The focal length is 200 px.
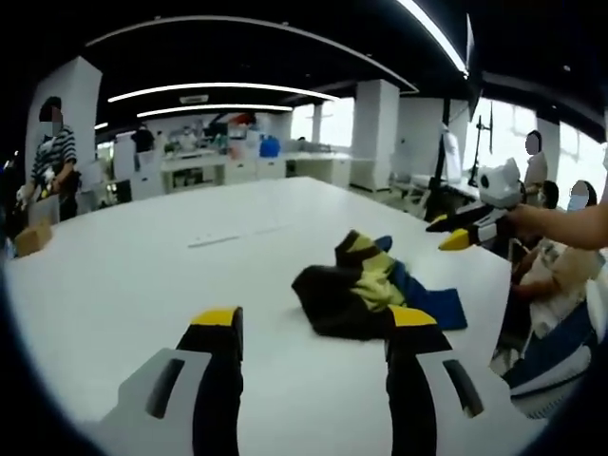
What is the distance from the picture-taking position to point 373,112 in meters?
3.699

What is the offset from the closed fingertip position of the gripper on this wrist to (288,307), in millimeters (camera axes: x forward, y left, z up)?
(169, 35, -79)

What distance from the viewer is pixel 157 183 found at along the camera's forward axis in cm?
168.0

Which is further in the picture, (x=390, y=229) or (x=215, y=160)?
(x=215, y=160)

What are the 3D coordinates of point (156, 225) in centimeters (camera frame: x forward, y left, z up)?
(50.8, 50.3, -0.6)

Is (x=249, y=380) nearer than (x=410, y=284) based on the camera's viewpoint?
Yes

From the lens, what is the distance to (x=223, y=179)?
2245 mm

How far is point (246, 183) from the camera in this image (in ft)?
3.379

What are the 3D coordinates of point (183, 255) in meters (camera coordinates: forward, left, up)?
(0.390, 0.294, -0.071)

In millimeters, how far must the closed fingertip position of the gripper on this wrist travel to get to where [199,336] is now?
73

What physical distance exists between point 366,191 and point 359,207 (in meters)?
3.447

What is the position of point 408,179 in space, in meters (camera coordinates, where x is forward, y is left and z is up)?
(3.055, -1.615, 0.749)

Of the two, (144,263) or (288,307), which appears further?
(144,263)

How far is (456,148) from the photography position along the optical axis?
78.0 centimetres

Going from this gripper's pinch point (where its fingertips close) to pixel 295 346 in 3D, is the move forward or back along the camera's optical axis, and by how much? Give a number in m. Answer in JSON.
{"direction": "forward", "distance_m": 0.103}

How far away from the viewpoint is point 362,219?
64.9 cm

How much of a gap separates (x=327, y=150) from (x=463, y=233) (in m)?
4.469

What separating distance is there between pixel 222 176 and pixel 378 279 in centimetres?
245.7

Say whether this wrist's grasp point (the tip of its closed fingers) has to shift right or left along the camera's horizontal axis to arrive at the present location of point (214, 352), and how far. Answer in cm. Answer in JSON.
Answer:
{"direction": "left", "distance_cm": 3.6}

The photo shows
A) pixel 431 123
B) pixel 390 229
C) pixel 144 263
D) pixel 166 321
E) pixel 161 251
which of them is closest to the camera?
pixel 166 321

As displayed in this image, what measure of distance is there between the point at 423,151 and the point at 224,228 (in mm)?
4703

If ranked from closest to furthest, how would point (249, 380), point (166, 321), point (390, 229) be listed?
point (249, 380) → point (166, 321) → point (390, 229)

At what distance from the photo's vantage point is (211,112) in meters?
5.047

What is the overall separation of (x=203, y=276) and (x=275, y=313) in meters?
0.165

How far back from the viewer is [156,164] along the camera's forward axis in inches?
65.51

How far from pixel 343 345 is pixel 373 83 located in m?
4.742

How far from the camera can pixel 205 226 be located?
52.9 cm
